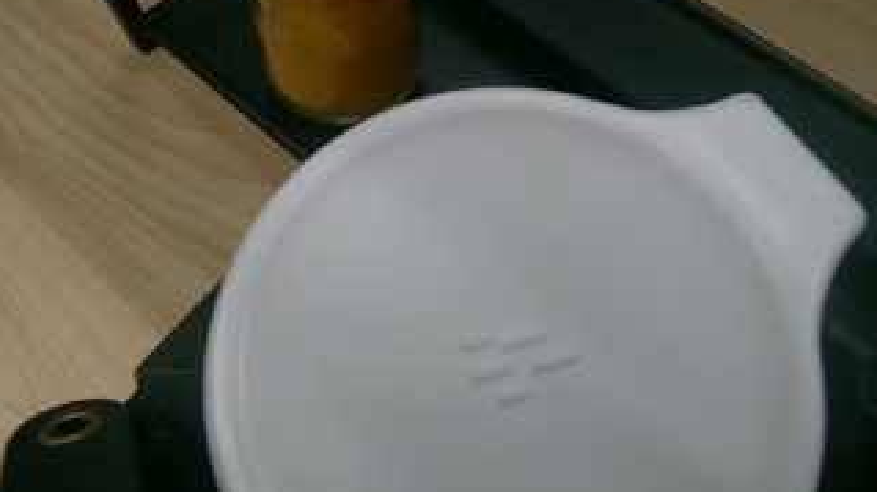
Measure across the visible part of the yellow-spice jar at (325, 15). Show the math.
Physical size ≈ 5.8 cm
Opposite edges: (256, 21), (415, 9)
Size in the image = √((415 − 256)² + (21 − 9)²) = 159 px
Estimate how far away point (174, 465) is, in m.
0.072
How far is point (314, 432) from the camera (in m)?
0.064
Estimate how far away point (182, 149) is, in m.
0.263
